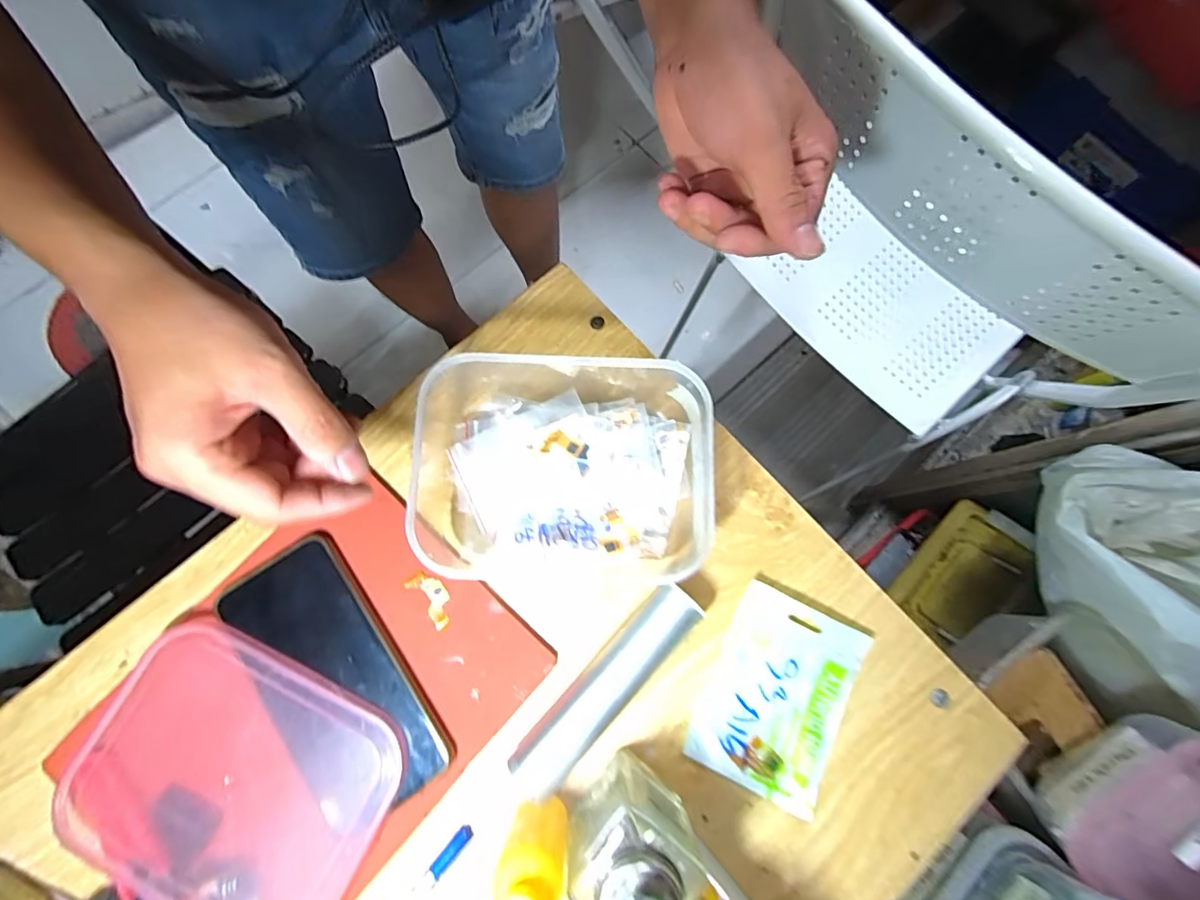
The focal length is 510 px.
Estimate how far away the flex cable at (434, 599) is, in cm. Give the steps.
Opposite edges: (413, 575), (449, 624)
Real span ≈ 3.9 cm
Span in the image = sqrt((449 - 413)^2 + (624 - 575)^2) = 61 px
Depth = focal length * real span / span in the image = 510 * 3.9 / 61 = 32.6 cm
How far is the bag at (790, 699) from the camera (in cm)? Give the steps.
Opposite edges: (819, 608), (743, 788)
Real span ≈ 12.4 cm
Span in the image = sqrt((819 - 743)^2 + (788 - 608)^2) = 195 px
Depth = focal length * real span / span in the image = 510 * 12.4 / 195 = 32.4 cm
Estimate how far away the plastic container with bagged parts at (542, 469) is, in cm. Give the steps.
Opposite edges: (412, 469), (714, 469)
Real span ≈ 19.2 cm
Span in the image = 714 - 412 = 302 px
Depth = focal length * real span / span in the image = 510 * 19.2 / 302 = 32.4 cm
